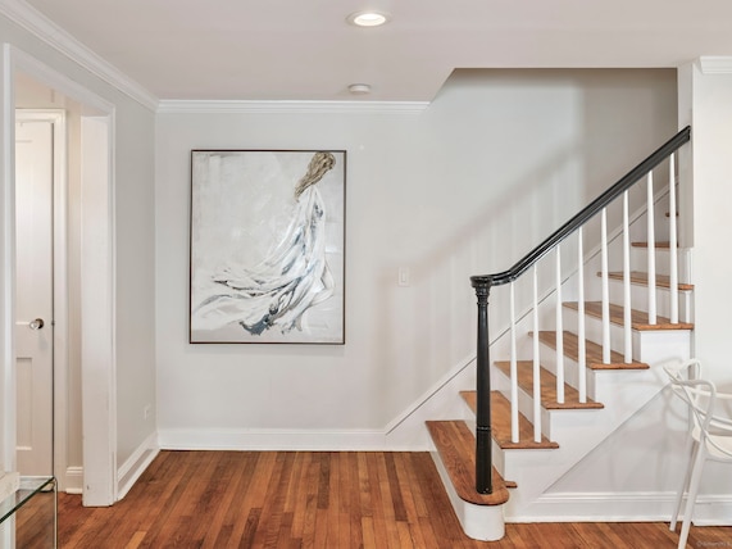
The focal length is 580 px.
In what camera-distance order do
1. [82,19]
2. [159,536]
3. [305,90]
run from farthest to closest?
[305,90]
[159,536]
[82,19]

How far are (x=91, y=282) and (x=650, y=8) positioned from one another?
9.36 ft

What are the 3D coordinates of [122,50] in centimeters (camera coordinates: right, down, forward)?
(-114, -105, 272)

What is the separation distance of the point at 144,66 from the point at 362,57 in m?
1.13

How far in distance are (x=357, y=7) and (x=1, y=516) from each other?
6.44 feet

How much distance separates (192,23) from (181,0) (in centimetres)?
25

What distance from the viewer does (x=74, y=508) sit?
9.94ft

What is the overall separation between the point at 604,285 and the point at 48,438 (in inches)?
121

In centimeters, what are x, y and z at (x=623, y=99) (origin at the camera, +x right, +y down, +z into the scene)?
(166, -113, 381)

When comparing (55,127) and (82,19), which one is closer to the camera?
(82,19)

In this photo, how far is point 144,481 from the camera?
3.35 m

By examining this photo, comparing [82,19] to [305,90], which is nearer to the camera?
[82,19]

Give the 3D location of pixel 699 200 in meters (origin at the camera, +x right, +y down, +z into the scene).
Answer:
(1.64, -0.36, 2.91)

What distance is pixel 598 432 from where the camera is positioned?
2.87 metres

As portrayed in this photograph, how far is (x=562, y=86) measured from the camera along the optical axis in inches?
150

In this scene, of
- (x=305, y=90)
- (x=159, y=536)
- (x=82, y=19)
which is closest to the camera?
(x=82, y=19)

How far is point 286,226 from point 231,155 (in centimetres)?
58

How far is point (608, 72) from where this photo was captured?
3.82 metres

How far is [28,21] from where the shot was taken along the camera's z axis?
2185 millimetres

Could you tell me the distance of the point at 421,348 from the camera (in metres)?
3.88

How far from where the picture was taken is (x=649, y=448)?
9.85 ft

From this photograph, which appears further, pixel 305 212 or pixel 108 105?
pixel 305 212

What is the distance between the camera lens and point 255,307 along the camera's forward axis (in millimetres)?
3781
